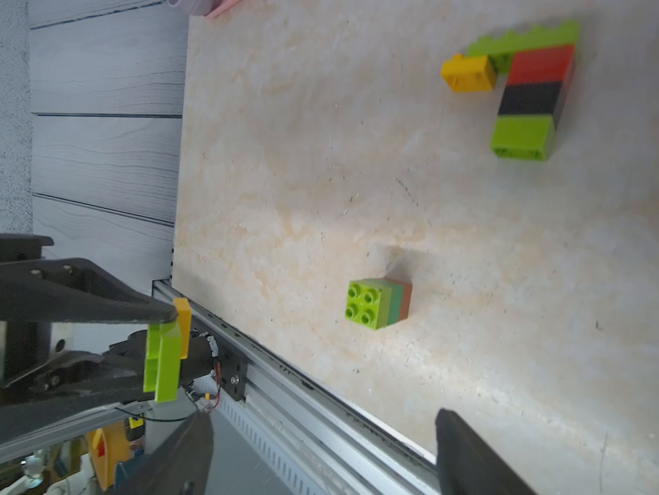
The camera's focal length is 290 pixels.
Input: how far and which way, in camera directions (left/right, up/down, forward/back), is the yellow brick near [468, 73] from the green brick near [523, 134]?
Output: Left by 0.9 inches; up by 2.0 inches; forward by 1.0 inches
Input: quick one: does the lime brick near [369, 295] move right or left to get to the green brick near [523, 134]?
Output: Right
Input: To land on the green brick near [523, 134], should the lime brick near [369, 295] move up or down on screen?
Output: Up
